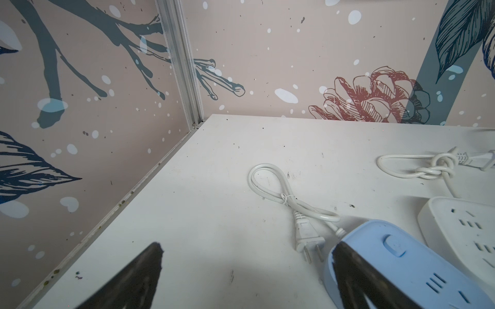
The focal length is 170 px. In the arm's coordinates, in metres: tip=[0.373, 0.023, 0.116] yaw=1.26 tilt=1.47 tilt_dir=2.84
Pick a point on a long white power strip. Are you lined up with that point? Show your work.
Long white power strip: pixel (447, 230)
Where the gripper would land, going straight down: below the image
Gap right in the image ≈ 0.200 m
Gap up in the image ≈ 0.053 m
Image right, in the arm's axes = (cos(yaw), sin(yaw)) = (cos(1.26), sin(1.26)) = (0.306, 0.952)
Image up, in the arm's axes = (-sin(yaw), cos(yaw)) = (-0.952, 0.306)
Move = gap right × image right + gap up × image up = 0.200 × (0.306, 0.952) + 0.053 × (-0.952, 0.306) = (0.011, 0.207) m
New position = tip + move = (0.373, 0.023) + (0.011, 0.207) = (0.384, 0.230) m
Length of the move = √(0.011² + 0.207²) = 0.207 m
Lined up (within 0.02 m)? 0.207 ≥ 0.02, so no
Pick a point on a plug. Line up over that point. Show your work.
Plug: pixel (310, 240)
Where the gripper would land, going straight down: below the image
Gap right in the image ≈ 0.067 m
Gap up in the image ≈ 0.057 m
Image right, in the arm's axes = (cos(yaw), sin(yaw)) = (cos(1.26), sin(1.26)) = (0.306, 0.952)
Image up, in the arm's axes = (-sin(yaw), cos(yaw)) = (-0.952, 0.306)
Move = gap right × image right + gap up × image up = 0.067 × (0.306, 0.952) + 0.057 × (-0.952, 0.306) = (-0.034, 0.081) m
New position = tip + move = (0.373, 0.023) + (-0.034, 0.081) = (0.339, 0.104) m
Length of the move = √((-0.034)² + 0.081²) = 0.088 m
Lined up before moving (within 0.02 m)? 0.088 ≥ 0.02, so no
